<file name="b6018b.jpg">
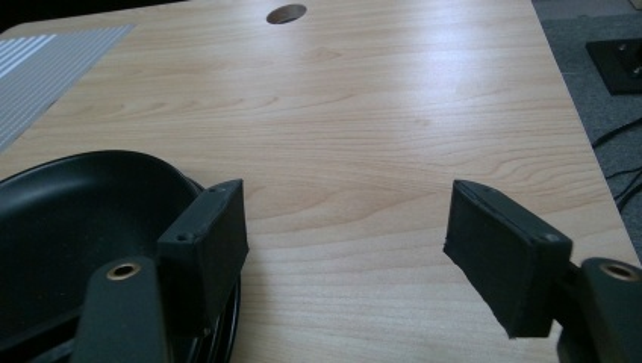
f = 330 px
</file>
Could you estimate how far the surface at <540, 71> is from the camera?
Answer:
0.240 m
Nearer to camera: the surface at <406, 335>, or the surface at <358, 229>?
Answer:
The surface at <406, 335>
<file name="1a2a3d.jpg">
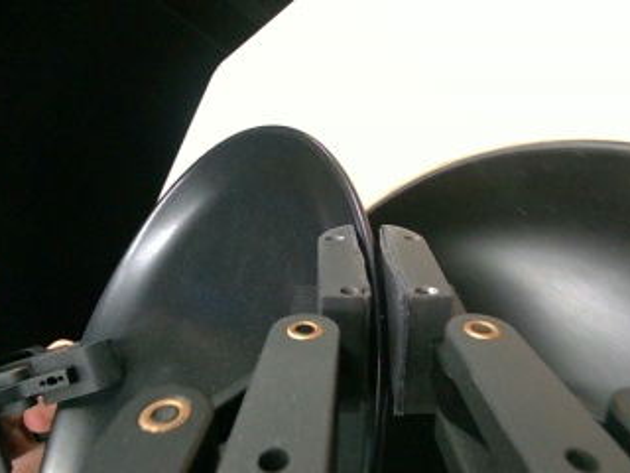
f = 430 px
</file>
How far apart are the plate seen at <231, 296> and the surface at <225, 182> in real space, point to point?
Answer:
0.057 m
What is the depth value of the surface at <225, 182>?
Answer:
0.213 m
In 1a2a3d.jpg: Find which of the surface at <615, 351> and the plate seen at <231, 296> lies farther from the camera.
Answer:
The plate seen at <231, 296>
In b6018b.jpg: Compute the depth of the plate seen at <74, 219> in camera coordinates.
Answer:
0.203 m
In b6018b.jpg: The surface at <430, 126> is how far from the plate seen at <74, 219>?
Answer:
0.239 m
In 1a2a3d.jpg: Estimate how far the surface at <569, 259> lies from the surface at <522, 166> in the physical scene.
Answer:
0.036 m
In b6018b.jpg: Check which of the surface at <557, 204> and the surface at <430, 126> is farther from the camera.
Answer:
The surface at <430, 126>
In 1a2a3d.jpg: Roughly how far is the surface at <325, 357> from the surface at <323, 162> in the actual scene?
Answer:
0.104 m
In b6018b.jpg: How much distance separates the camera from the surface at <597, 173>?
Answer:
0.180 m
